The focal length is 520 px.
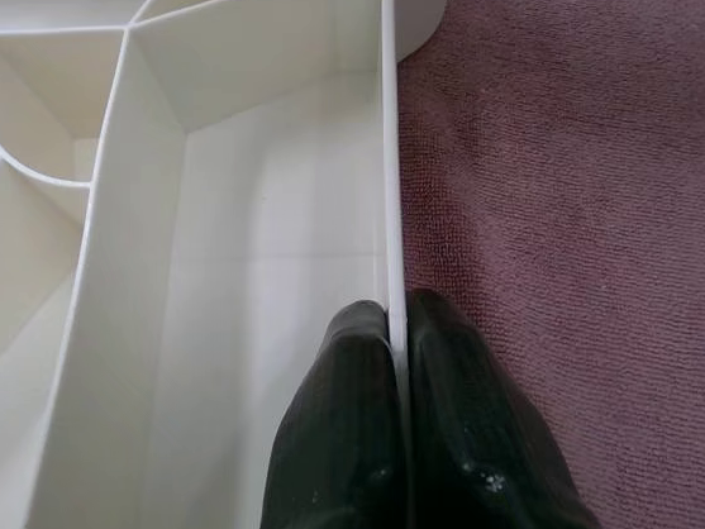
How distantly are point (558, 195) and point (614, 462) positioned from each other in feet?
0.215

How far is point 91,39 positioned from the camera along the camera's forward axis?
0.441 feet

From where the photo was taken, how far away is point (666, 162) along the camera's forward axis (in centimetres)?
13.7

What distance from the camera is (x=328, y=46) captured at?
0.487 feet

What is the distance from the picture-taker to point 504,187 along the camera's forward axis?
13.9 centimetres

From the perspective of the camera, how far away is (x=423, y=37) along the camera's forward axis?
0.516 feet

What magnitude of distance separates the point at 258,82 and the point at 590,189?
0.322 ft

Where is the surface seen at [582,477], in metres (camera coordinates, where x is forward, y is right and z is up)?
(0.108, 0.048, -0.044)

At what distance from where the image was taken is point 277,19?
0.448 ft

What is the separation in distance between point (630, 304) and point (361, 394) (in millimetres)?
88

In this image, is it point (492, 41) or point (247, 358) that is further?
point (492, 41)

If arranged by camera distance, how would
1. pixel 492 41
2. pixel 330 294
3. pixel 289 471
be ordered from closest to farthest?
pixel 289 471
pixel 330 294
pixel 492 41

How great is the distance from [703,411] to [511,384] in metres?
0.069

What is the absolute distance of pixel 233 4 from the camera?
0.131 m

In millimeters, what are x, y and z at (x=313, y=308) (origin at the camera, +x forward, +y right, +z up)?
(130, -10, -11)

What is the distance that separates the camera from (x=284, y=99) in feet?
0.528

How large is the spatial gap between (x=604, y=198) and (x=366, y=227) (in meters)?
0.062

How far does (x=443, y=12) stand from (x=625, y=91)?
6.1cm

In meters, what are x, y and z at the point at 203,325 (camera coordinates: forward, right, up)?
(0.130, -0.038, -0.016)

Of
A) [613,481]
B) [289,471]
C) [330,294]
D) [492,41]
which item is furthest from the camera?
[492,41]

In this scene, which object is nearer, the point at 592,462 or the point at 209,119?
the point at 592,462

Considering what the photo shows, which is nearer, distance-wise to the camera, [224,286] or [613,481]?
[613,481]

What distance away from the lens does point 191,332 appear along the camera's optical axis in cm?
13.0
